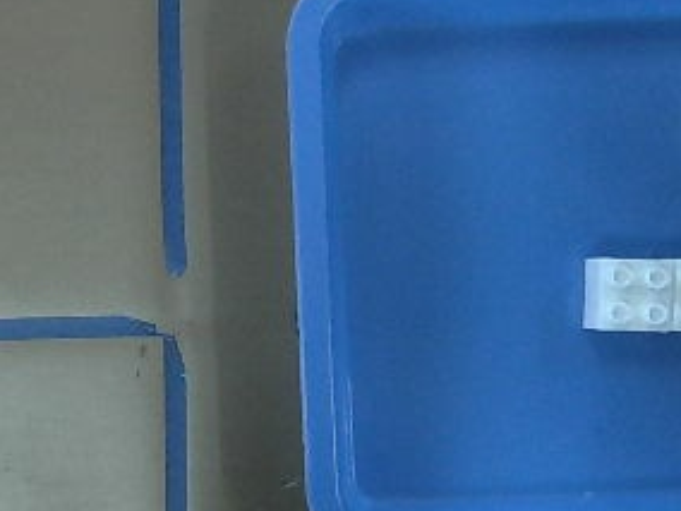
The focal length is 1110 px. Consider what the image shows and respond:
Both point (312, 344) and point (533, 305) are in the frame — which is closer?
point (312, 344)

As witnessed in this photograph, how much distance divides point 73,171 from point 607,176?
246 mm

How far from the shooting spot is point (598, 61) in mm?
534

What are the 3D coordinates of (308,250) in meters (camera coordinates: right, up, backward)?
(-0.014, 0.002, -0.483)

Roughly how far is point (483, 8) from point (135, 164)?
17.2cm

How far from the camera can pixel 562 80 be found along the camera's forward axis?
53.2 cm

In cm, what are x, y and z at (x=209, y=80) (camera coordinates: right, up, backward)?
(-6.0, 8.1, -51.2)

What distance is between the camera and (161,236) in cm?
50.7

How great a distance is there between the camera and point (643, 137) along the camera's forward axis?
0.54 metres

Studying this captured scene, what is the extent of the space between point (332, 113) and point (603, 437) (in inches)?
7.65

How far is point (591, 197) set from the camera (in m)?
0.53

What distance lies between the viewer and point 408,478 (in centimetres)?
51.8

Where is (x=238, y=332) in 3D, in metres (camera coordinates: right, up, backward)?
(-0.047, -0.035, -0.511)

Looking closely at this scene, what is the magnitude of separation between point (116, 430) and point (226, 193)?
0.397 ft

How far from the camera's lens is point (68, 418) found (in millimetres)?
499

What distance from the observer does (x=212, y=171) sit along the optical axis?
1.676ft

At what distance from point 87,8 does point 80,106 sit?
0.04 metres

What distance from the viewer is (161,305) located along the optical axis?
507mm

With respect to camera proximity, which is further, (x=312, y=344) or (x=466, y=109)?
(x=466, y=109)

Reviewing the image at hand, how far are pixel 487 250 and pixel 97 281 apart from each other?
0.18 m
